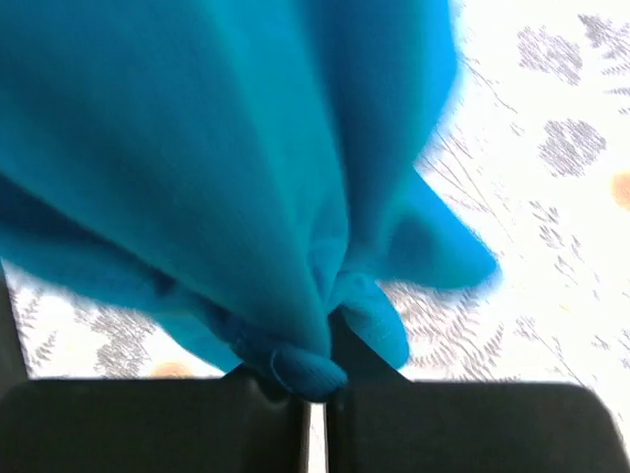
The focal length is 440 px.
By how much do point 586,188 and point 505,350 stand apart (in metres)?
0.154

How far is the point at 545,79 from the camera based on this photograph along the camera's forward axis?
0.383 metres

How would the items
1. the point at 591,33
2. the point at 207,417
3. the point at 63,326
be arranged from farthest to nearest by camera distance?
1. the point at 591,33
2. the point at 63,326
3. the point at 207,417

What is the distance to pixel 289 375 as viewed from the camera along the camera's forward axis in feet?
0.266

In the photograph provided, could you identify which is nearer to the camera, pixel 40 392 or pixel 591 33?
pixel 40 392

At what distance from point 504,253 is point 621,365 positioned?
12.1 centimetres

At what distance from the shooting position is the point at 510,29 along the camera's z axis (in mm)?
396

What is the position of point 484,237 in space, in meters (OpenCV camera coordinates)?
(0.140, 0.000, 0.355)

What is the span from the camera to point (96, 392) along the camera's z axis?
0.034 metres

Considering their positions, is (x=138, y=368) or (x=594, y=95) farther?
(x=594, y=95)

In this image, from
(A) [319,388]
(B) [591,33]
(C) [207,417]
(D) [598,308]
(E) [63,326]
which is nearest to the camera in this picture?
(C) [207,417]

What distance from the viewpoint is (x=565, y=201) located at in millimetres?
357

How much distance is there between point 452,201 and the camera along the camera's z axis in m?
0.364

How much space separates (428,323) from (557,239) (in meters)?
0.128

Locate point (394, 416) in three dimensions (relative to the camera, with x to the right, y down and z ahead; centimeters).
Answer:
(0.6, 1.4, 3.3)

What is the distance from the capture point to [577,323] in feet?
1.099

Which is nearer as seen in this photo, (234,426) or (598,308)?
(234,426)

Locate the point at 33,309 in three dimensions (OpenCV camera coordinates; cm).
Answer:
(-23.9, 6.2, 36.8)

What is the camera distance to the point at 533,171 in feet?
1.197

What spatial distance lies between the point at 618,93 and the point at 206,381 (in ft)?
1.506

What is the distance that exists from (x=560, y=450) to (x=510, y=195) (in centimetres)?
36.6

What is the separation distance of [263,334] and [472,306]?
0.285 m

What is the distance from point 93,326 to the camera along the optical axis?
361mm
